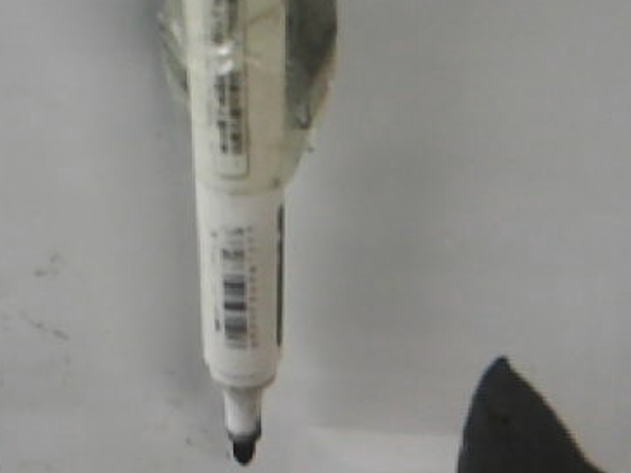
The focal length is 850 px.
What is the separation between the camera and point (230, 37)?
0.120 metres

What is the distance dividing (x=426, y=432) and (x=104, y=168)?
8.8 cm

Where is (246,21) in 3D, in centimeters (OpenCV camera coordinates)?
(-1.0, -3.0, 11.9)

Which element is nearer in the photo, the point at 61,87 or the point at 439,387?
the point at 61,87

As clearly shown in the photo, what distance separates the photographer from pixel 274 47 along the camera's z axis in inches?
4.86

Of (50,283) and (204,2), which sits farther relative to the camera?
(50,283)

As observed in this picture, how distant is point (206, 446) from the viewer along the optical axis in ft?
0.595

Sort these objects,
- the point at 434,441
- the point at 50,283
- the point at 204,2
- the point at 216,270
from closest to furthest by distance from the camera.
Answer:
the point at 204,2
the point at 216,270
the point at 50,283
the point at 434,441

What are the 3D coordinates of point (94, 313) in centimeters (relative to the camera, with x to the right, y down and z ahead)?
(-4.4, 1.5, 16.7)

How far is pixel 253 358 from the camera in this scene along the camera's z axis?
0.151m

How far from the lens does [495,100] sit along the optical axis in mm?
157

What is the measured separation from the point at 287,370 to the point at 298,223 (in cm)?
3.3

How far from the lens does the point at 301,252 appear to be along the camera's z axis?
0.166 metres

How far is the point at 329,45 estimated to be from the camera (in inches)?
5.58

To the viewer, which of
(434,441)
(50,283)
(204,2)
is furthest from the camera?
(434,441)

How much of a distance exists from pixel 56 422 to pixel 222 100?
89 millimetres

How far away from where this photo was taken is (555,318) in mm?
176

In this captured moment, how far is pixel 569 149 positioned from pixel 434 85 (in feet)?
0.092

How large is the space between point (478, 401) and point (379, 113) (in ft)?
0.214

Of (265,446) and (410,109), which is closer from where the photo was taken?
(410,109)

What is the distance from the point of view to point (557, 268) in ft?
0.562

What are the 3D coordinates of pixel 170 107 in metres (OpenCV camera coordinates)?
(-0.026, -0.023, 0.151)

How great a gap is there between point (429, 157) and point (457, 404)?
5.5cm
